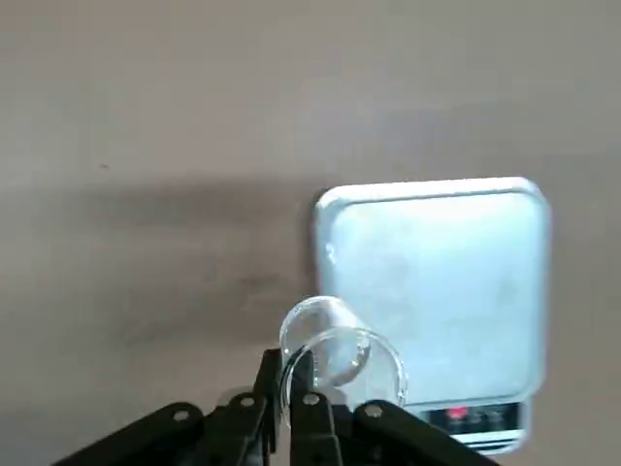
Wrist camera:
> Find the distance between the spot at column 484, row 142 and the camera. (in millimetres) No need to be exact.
Approximately 253 mm.
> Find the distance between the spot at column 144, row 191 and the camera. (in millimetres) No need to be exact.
Approximately 252 mm.
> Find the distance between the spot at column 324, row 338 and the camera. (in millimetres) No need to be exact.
Approximately 198 mm.
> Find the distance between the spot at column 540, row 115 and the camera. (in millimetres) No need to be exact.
Approximately 251 mm.
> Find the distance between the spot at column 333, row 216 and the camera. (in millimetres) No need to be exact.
Approximately 225 mm.
